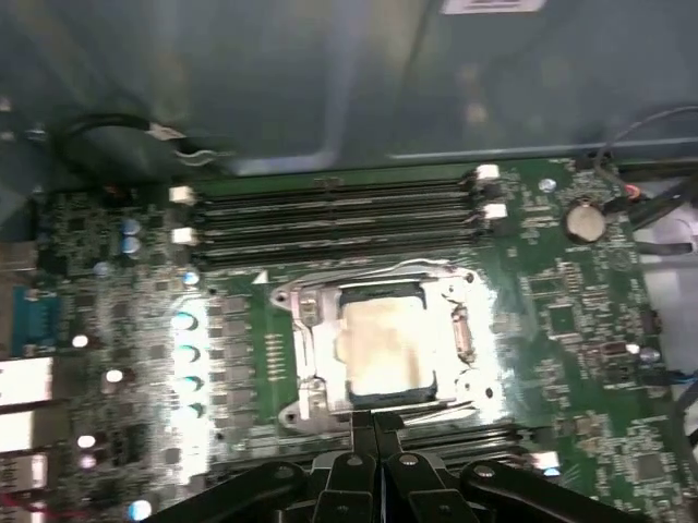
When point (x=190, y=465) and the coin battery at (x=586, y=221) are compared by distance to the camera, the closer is point (x=190, y=465).
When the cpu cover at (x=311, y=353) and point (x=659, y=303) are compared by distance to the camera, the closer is the cpu cover at (x=311, y=353).
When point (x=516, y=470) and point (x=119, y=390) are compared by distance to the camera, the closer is point (x=516, y=470).
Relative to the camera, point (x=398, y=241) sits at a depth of 21.7 cm.
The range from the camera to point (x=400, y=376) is 19.8 cm.
